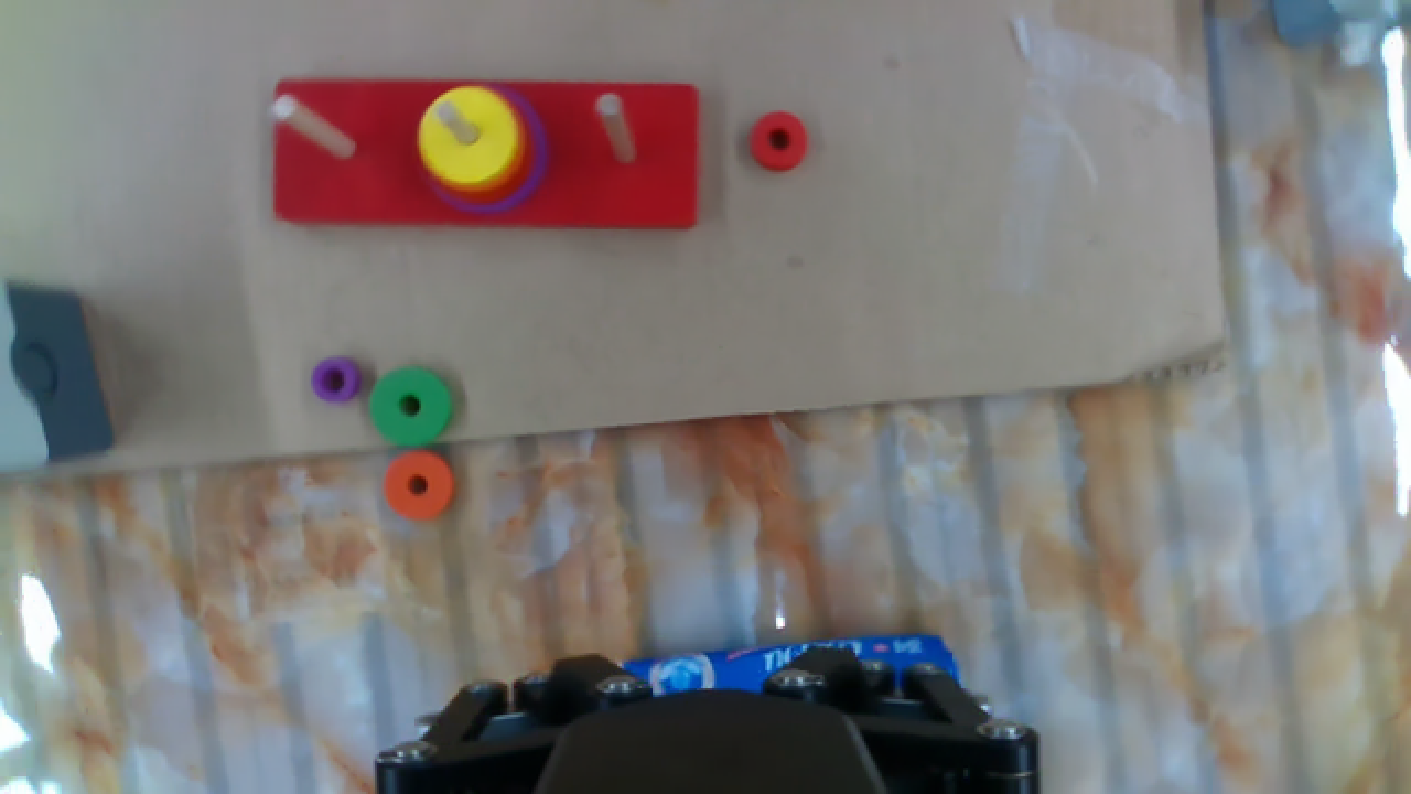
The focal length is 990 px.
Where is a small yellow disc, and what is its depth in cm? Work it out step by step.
Location: (472, 166)
Opposite edges: (419, 138), (523, 138)
Size in the image = 523 - 419 = 104 px
Real size ~ 4.0 cm
Depth = focal length * real size / size in the image = 990 * 4.0 / 104 = 38.1 cm
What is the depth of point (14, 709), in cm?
44.6
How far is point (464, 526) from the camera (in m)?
0.442
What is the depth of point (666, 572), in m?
0.442
